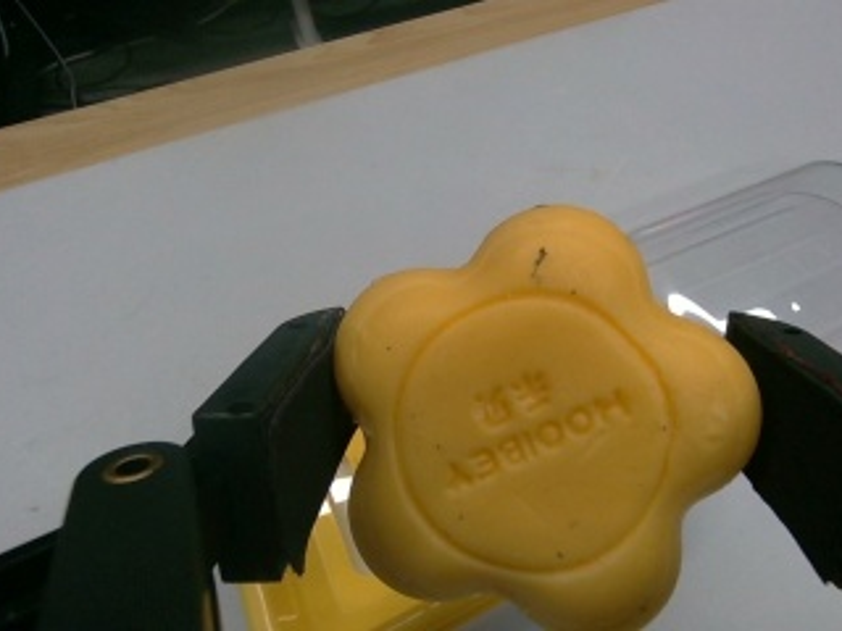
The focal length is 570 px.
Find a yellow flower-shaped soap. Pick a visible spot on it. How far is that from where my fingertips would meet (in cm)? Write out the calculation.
Where the fingertips would meet: pixel (530, 348), depth: about 11.2 cm
Yellow flower-shaped soap: pixel (553, 406), depth: about 7.6 cm
Ahead = object depth - fingertip depth = 7.6 - 11.2 = -3.6 cm
Right of the fingertips: about 0.0 cm
Down from the fingertips: about 0.5 cm
Distance = sqrt(ahead^2 + right^2 + down^2) = sqrt((-3.6)^2 + 0.0^2 + 0.5^2) = 3.6 cm
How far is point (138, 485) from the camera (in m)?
0.061
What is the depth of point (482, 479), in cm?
7.5
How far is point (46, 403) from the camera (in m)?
0.213
